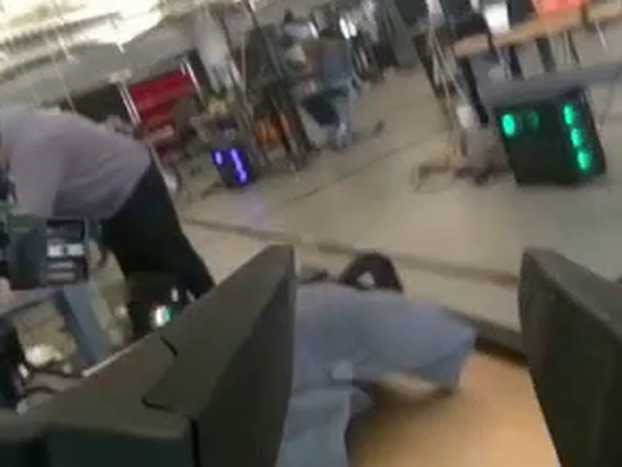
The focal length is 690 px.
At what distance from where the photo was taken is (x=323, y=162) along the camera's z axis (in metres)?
6.325

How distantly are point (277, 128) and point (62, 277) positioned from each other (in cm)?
563.9

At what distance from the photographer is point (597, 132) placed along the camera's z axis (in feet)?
12.146

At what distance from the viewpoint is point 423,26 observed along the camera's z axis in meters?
4.821

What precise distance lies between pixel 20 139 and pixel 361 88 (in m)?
3.971

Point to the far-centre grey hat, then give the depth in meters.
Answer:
(374, 349), 0.507 meters

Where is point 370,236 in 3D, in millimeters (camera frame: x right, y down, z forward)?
(366, 12, 4171)

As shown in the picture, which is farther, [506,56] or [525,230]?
[506,56]

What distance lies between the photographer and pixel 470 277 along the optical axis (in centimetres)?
304.8

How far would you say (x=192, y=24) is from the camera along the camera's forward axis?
583.9 cm

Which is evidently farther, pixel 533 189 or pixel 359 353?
pixel 533 189

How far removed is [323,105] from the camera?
6.081m

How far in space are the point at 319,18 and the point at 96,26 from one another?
1873 millimetres

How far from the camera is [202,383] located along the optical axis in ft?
0.215

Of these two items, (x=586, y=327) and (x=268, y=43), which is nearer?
(x=586, y=327)

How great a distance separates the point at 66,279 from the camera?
59.2 centimetres

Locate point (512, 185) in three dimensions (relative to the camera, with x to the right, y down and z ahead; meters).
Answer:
(1.212, -0.288, 4.058)

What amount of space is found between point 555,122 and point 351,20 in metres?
2.694
